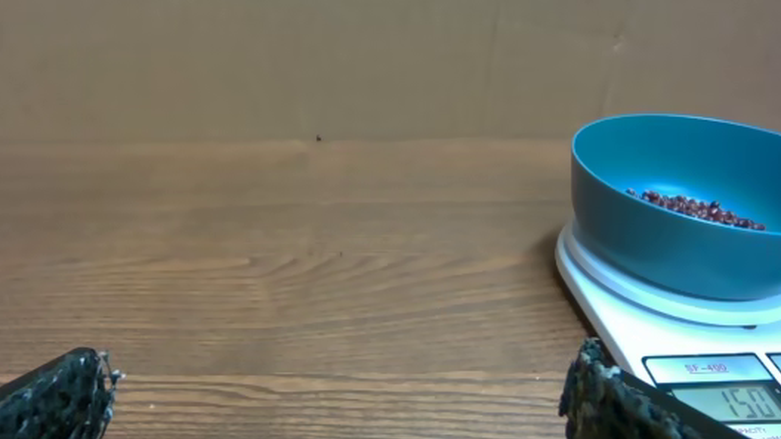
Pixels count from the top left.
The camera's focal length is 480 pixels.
Right now, the white scale at (719, 352) is 29 cm from the gripper tips.
Compared with the fingertips, the display at (735, 402) sits off to the side by 21 cm to the right.
The Euclidean distance from the gripper fingertips to the blue bowl at (710, 160) is 40 cm.
To be level with the display at (735, 402), the gripper must still advance 11 cm.
